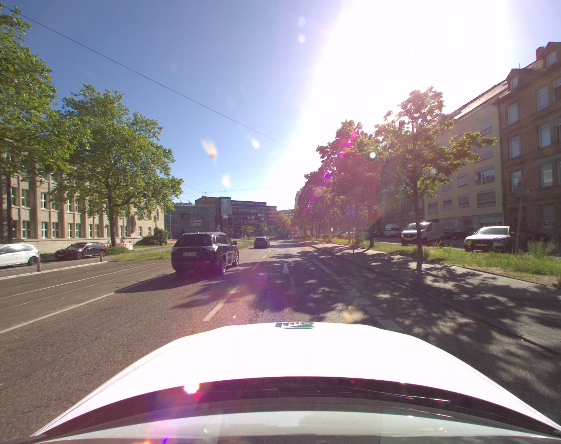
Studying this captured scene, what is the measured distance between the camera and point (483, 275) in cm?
690

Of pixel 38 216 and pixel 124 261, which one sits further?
pixel 38 216

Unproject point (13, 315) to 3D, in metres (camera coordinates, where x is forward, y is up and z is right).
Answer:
(5.48, -2.04, -5.85)

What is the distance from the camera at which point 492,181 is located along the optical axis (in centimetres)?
2604

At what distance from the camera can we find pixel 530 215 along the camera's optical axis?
865 inches

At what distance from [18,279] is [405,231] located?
79.7 feet

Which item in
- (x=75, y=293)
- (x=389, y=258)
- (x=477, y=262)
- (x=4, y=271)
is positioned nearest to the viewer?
(x=75, y=293)

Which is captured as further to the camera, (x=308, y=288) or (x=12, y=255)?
(x=12, y=255)

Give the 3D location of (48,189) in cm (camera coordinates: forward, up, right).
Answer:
(3107, 385, -2848)

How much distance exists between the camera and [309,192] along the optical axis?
47390 millimetres

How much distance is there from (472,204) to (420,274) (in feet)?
94.5

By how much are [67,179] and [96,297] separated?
3085cm

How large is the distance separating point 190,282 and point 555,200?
97.8 ft

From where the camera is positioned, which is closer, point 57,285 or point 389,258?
point 57,285

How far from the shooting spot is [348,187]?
70.4 feet

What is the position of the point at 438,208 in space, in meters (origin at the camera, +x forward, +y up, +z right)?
(35.38, 2.04, 24.10)

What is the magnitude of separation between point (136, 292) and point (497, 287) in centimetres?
974

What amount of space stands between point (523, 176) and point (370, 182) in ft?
64.7

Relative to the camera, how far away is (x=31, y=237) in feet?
94.6

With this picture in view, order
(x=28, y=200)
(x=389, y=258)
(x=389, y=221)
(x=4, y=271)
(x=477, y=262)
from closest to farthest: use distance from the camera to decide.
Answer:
(x=477, y=262)
(x=389, y=258)
(x=4, y=271)
(x=28, y=200)
(x=389, y=221)

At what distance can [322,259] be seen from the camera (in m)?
14.9

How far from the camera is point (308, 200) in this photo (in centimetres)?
4242

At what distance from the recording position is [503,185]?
24.8 m
